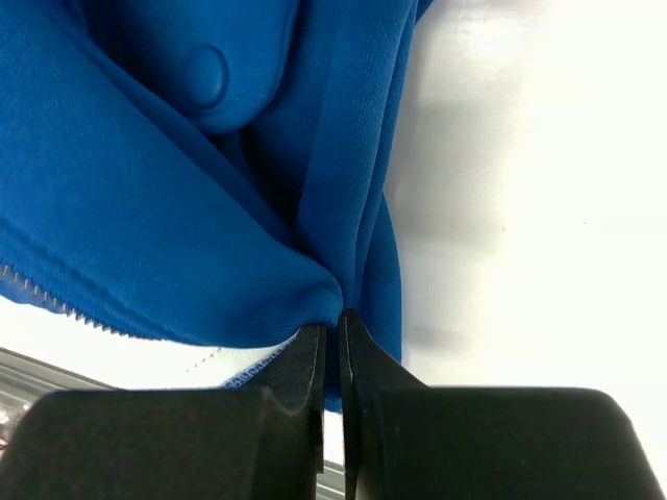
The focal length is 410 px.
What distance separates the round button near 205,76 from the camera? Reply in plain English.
It's roughly 11.0cm from the lens.
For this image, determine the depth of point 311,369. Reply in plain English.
8.8cm or so.
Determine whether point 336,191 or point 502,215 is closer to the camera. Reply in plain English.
Point 336,191, I think.
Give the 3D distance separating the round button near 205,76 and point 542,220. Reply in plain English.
~11.3cm
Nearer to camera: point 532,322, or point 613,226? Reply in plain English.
It looks like point 613,226 is nearer.
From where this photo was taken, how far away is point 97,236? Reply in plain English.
Estimated at 9.5cm.
